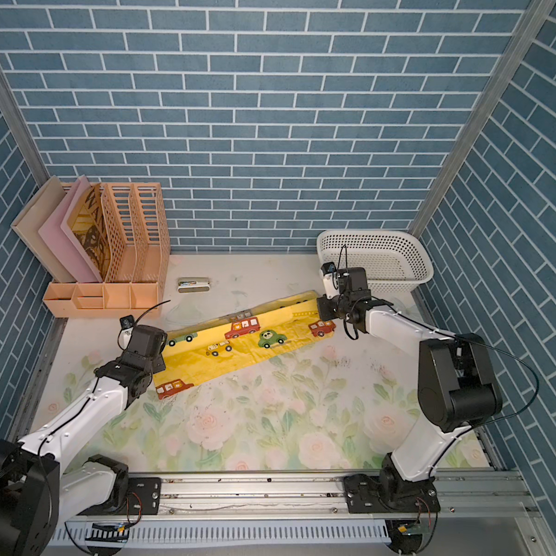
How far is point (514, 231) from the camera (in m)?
0.789
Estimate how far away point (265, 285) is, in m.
1.153
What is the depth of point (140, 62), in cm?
79.9
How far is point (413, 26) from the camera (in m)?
0.744
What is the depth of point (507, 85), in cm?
81.2
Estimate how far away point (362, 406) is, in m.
0.890
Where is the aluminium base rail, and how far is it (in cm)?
(440, 495), 76.6 cm
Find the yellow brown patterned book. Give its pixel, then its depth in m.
(90, 222), 1.023 m
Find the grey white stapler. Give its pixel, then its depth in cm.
(184, 285), 111.2 cm
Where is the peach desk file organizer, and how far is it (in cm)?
(130, 284), 102.3 cm
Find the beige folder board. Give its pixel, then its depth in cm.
(30, 222), 90.2 cm
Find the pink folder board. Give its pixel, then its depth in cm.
(52, 232), 90.5 cm
